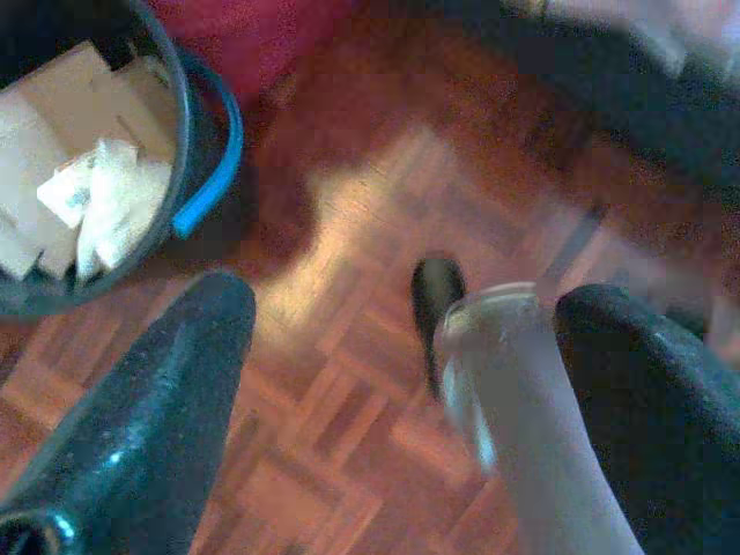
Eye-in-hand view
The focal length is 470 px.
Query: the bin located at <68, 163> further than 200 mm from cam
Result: yes
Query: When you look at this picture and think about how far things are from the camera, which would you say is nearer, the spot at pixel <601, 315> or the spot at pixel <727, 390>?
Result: the spot at pixel <727, 390>
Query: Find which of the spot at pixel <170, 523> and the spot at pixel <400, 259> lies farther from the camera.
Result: the spot at pixel <400, 259>
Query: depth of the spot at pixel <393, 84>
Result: 626 mm
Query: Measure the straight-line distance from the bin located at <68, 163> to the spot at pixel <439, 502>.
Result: 597 mm
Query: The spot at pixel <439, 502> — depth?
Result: 632 mm
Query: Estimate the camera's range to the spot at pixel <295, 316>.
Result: 638 mm
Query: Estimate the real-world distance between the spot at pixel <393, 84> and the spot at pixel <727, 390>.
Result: 627 mm
